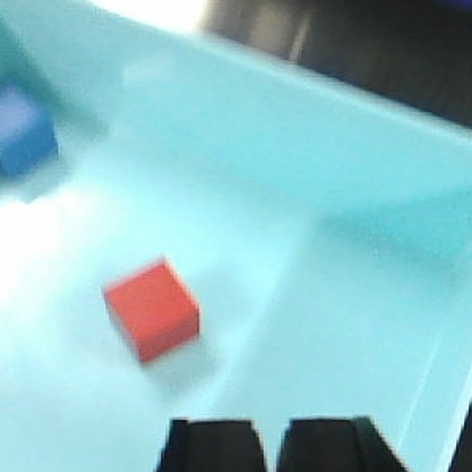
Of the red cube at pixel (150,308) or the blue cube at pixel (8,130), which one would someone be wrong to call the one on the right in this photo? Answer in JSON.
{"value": "the blue cube"}

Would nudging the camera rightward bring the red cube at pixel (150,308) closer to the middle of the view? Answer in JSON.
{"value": "no"}

